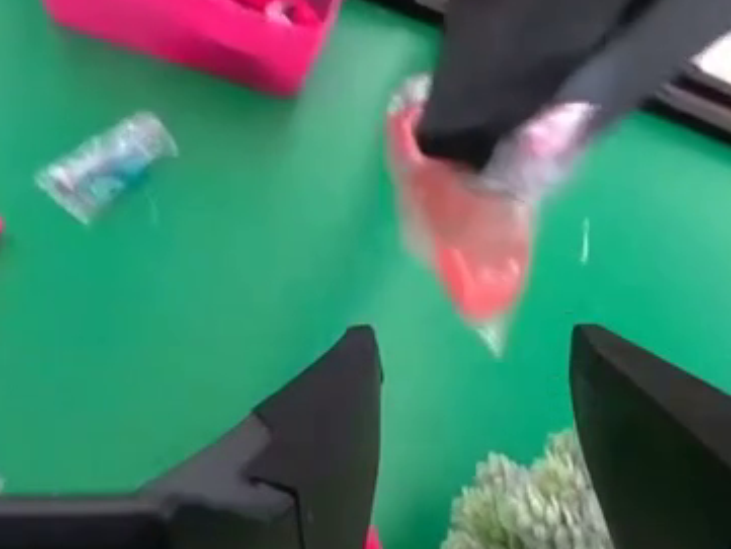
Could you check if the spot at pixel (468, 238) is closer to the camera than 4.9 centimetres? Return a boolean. False
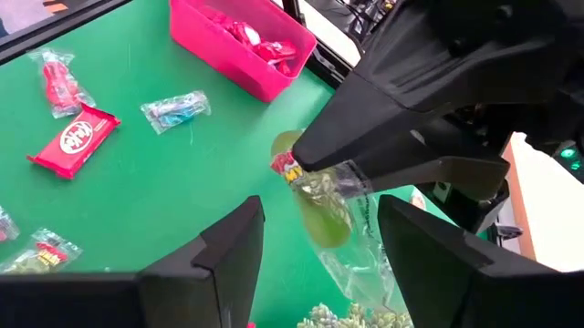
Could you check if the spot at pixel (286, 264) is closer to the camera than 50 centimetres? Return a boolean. True
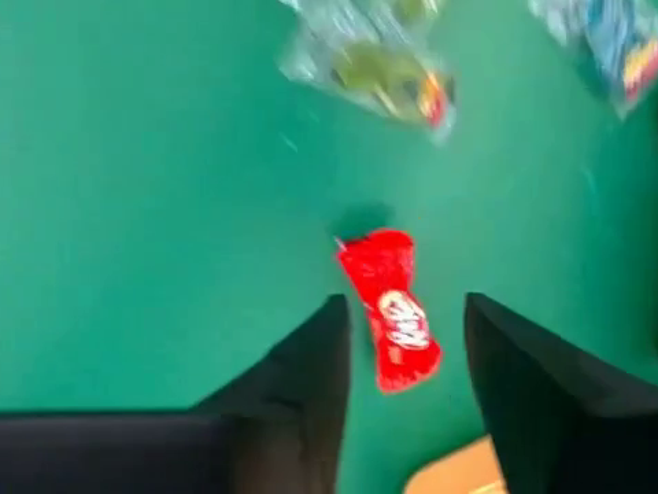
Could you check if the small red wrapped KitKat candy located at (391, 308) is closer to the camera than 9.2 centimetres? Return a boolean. False
